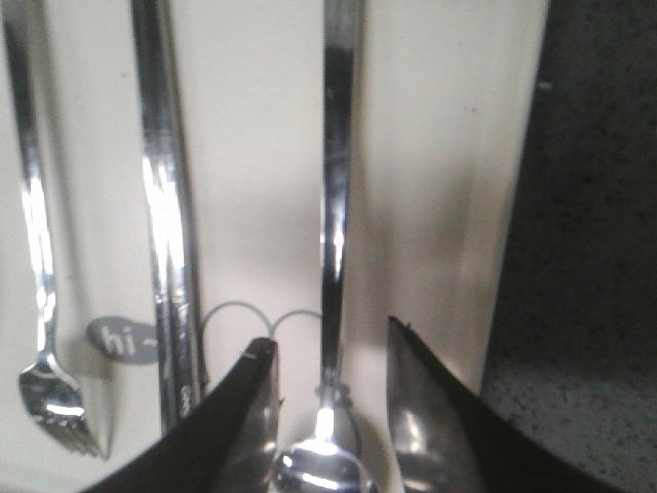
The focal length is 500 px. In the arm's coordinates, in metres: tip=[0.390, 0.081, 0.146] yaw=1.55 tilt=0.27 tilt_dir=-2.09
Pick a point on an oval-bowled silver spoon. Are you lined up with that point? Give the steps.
Oval-bowled silver spoon: at (313, 466)
Where the gripper would land: (364, 317)
Error right in the image: about -0.018 m
Error up in the image: about -0.054 m
Image right, in the arm's axes = (cos(yaw), sin(yaw)) = (cos(1.55), sin(1.55)) = (0.021, 1.000)
Image up, in the arm's axes = (-sin(yaw), cos(yaw)) = (-1.000, 0.021)
Move = error right * image right + error up * image up = -0.018 * (0.021, 1.000) + (-0.054) * (-1.000, 0.021) = (0.054, -0.019) m
Target = tip + move = (0.390, 0.081) + (0.054, -0.019) = (0.444, 0.062) m
Distance to move = sqrt(0.054^2 + (-0.019)^2) = 0.057 m
Lined up (within 0.02 m)? 0.057 >= 0.02, so no
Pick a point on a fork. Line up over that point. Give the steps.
Fork: at (51, 394)
Where the gripper would land: (364, 317)
Error right in the image: about -0.102 m
Error up in the image: about -0.030 m
Image right, in the arm's axes = (cos(yaw), sin(yaw)) = (cos(1.55), sin(1.55)) = (0.021, 1.000)
Image up, in the arm's axes = (-sin(yaw), cos(yaw)) = (-1.000, 0.021)
Move = error right * image right + error up * image up = -0.102 * (0.021, 1.000) + (-0.030) * (-1.000, 0.021) = (0.028, -0.103) m
Target = tip + move = (0.390, 0.081) + (0.028, -0.103) = (0.418, -0.022) m
Distance to move = sqrt(0.028^2 + (-0.103)^2) = 0.107 m
Already lined up (within 0.02 m)? 0.107 >= 0.02, so no
